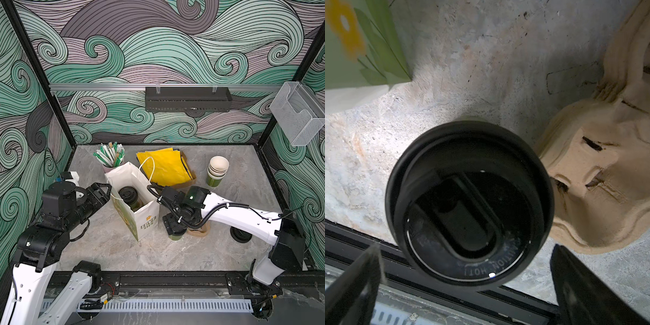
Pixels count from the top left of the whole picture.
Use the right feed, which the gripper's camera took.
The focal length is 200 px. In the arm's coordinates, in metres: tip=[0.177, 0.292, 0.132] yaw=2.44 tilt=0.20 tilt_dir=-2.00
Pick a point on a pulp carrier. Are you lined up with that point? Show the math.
Pulp carrier: at (621, 139)
Spot straight below the gripper: (463, 253)
Offset right in the picture ≈ 0.114 m
Offset up in the picture ≈ 0.035 m
Picture right, in the arm's axes = (cos(yaw), sin(yaw)) = (cos(2.44), sin(2.44)) = (-0.764, 0.645)
Picture up, in the arm's axes = (-sin(yaw), cos(yaw)) = (-0.645, -0.764)
Move = offset right × picture right + offset up × picture up = 0.114 × (-0.764, 0.645) + 0.035 × (-0.645, -0.764) = (-0.110, 0.047) m
Target = tip + move = (0.177, 0.292) + (-0.110, 0.047) = (0.067, 0.339) m
Length of the move = √((-0.110)² + 0.047²) = 0.120 m
Lined up (within 0.02 m)? 0.120 ≥ 0.02, so no
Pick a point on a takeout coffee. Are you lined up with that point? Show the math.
Takeout coffee: at (468, 195)
Spot straight below the gripper: (463, 253)
Offset right in the picture ≈ 0.002 m
Offset up in the picture ≈ 0.030 m
Picture right, in the arm's axes = (cos(yaw), sin(yaw)) = (cos(2.44), sin(2.44)) = (-0.764, 0.645)
Picture up, in the arm's axes = (-sin(yaw), cos(yaw)) = (-0.645, -0.764)
Move = offset right × picture right + offset up × picture up = 0.002 × (-0.764, 0.645) + 0.030 × (-0.645, -0.764) = (-0.021, -0.022) m
Target = tip + move = (0.177, 0.292) + (-0.021, -0.022) = (0.156, 0.270) m
Length of the move = √((-0.021)² + (-0.022)²) = 0.030 m
Lined up (within 0.02 m)? 0.030 ≥ 0.02, so no
